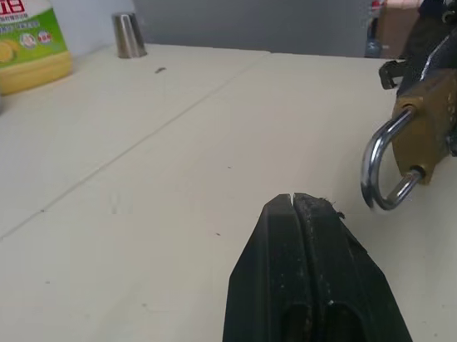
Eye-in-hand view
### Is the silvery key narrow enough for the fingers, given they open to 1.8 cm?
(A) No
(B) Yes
(A) No

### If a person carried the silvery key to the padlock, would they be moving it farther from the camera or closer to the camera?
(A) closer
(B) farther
(A) closer

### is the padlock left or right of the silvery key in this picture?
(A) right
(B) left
(A) right

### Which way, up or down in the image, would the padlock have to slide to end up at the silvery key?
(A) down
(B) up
(B) up

